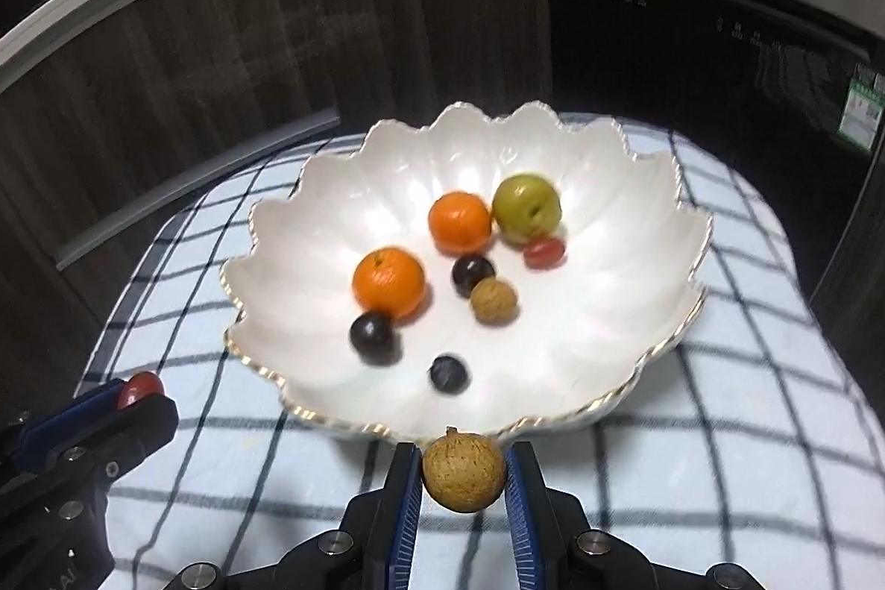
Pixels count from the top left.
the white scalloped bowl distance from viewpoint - 0.261 m
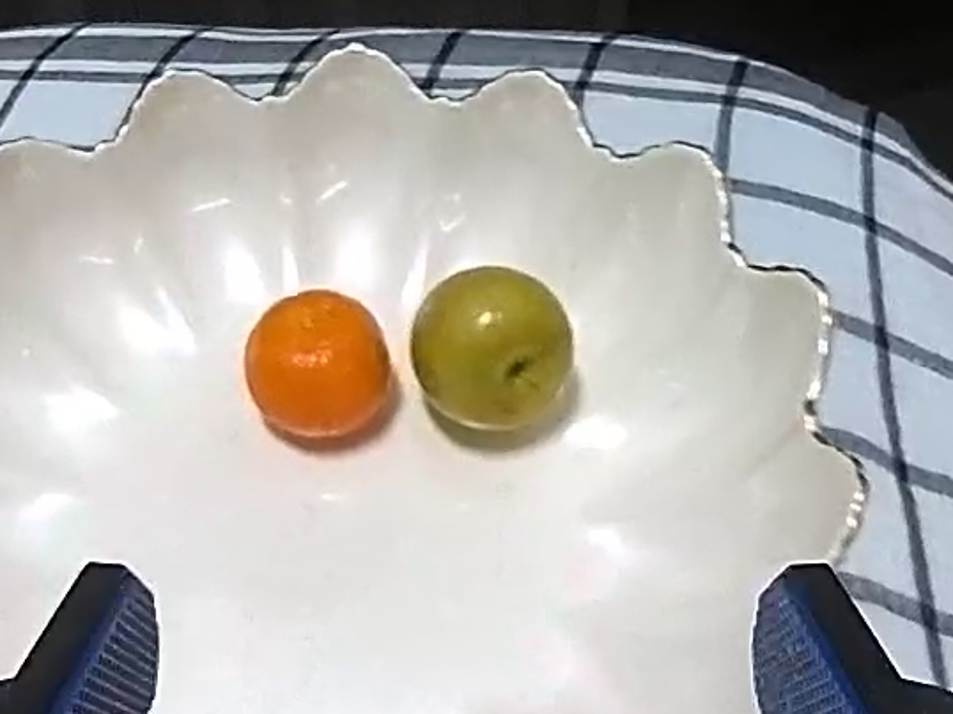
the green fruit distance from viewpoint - 0.304 m
